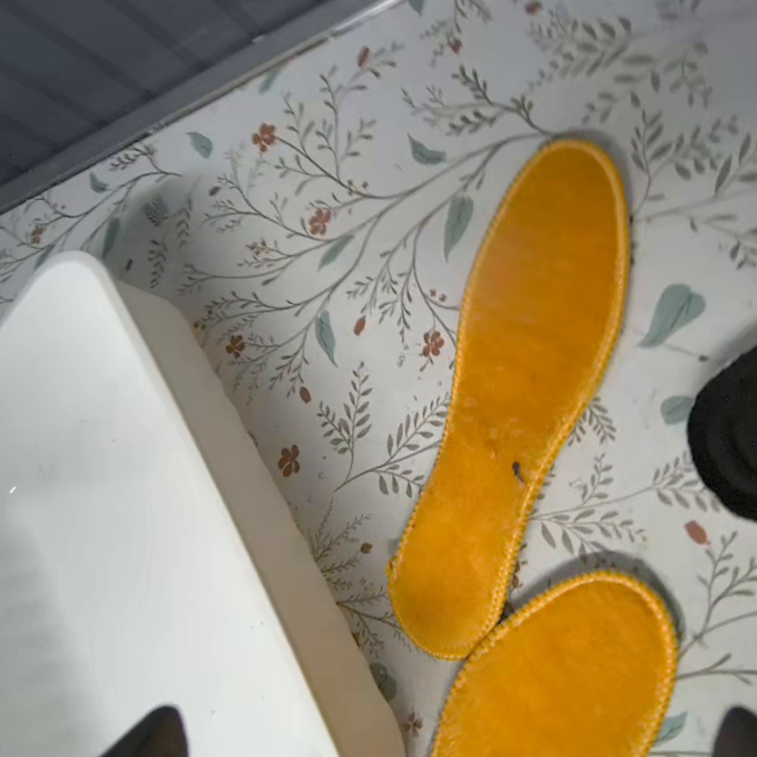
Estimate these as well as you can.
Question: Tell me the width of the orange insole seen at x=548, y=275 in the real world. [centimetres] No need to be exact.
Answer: 6 cm

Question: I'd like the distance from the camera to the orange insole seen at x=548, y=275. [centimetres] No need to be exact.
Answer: 28 cm

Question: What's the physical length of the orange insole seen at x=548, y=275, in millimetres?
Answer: 242 mm

